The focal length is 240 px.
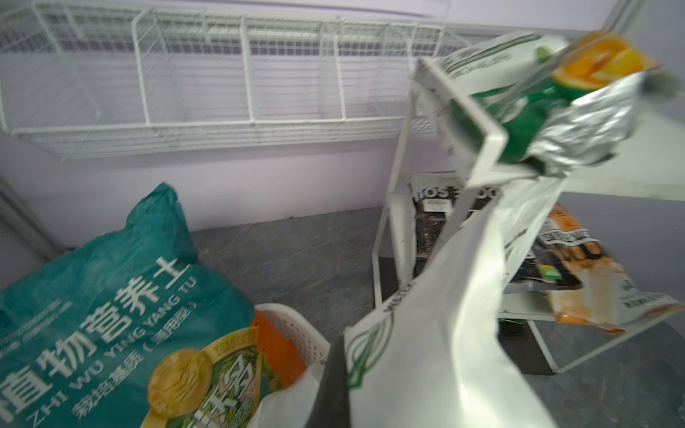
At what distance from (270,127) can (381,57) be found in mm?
278

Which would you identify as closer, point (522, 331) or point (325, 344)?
point (325, 344)

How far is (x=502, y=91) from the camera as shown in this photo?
199 millimetres

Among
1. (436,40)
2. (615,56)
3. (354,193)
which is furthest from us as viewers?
(354,193)

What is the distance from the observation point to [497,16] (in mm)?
444

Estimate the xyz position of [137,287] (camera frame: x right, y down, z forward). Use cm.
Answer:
(-20.0, 6.9, 23.1)

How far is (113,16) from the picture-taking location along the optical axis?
0.301 meters

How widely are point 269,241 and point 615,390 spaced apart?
26.05 inches

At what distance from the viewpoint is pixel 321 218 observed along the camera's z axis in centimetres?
61.4

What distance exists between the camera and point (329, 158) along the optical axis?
1.815 ft

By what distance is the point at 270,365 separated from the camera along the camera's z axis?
0.917 feet

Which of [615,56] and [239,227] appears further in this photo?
[239,227]

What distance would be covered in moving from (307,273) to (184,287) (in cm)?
26.7

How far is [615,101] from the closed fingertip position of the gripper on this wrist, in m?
0.186

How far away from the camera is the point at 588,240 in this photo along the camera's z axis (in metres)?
0.300

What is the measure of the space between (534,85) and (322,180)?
462 mm

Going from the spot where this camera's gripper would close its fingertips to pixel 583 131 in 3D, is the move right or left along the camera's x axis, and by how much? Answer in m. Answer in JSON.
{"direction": "right", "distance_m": 0.136}

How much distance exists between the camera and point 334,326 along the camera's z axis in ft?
1.392

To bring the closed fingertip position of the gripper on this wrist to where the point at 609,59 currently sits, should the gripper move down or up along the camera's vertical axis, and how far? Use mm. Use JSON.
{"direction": "up", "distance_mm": 128}

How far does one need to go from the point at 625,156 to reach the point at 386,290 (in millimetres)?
366

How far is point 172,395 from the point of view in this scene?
21.5 cm

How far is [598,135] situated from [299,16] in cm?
37.6

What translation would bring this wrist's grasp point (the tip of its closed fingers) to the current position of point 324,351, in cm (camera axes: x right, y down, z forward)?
(-2.7, 12.0, 21.6)

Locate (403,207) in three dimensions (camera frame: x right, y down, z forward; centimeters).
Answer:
(9.5, -0.6, 39.5)

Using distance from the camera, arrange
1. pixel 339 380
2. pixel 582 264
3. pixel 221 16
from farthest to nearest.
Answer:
pixel 221 16 > pixel 582 264 > pixel 339 380

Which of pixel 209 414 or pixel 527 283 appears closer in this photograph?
pixel 209 414

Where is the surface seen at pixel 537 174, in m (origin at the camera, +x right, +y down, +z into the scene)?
(0.127, -0.022, 0.159)
